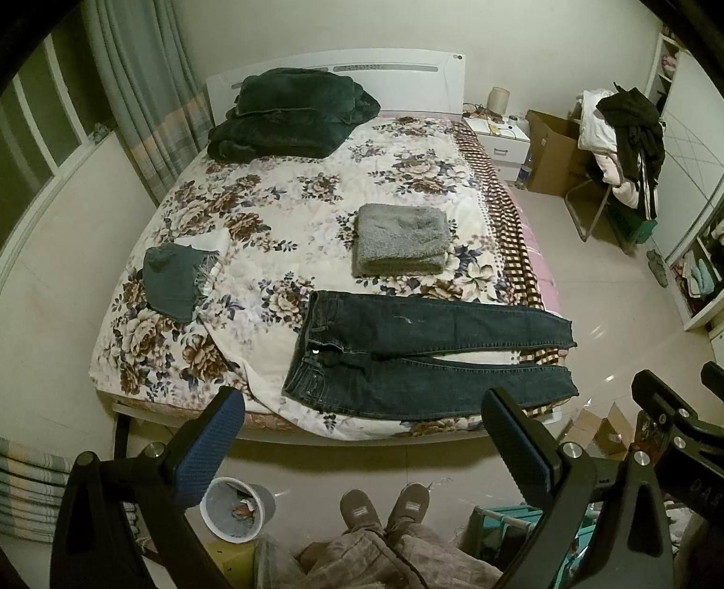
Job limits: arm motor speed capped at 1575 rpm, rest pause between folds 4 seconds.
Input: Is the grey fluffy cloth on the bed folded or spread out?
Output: It is folded.
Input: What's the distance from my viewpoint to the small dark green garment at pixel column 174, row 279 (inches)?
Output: 33.3 inches.
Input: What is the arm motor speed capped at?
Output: The arm motor speed is capped at 1575 rpm.
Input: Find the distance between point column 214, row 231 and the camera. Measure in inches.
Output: 39.6 inches.
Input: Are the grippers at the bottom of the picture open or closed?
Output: It isn't clear from this view whether they are open or closed.
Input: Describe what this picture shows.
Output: A bedroom seen from above, with clothes and a grey folded cloth laid out on a floral bed, black robot arms or grippers at the lower edges, and a person's legs and shoes at the bottom.
